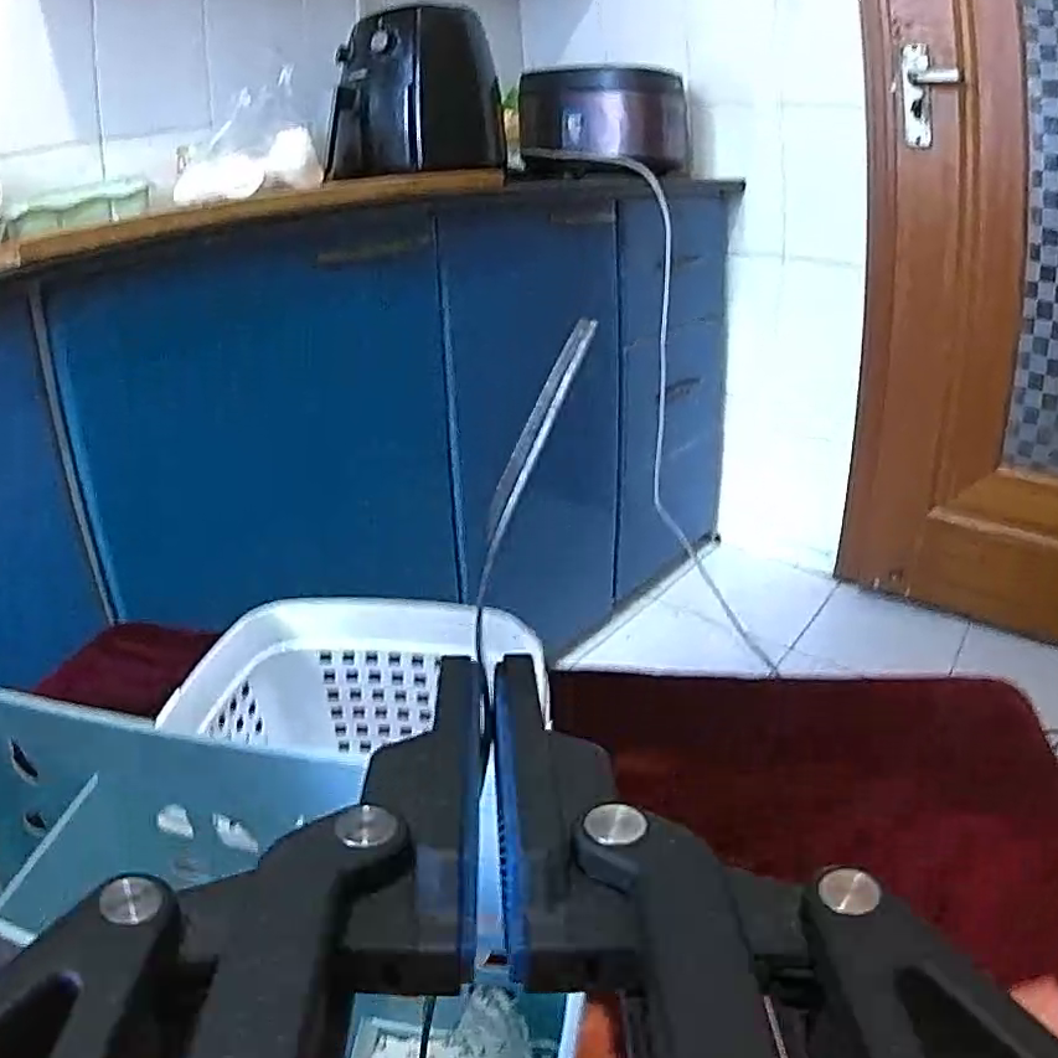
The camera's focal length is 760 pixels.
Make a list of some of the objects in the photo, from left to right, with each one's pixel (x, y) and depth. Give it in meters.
- clear plastic bag: [266, 139]; 0.948 m
- black air fryer: [418, 88]; 0.991 m
- dark rice cooker: [579, 118]; 1.223 m

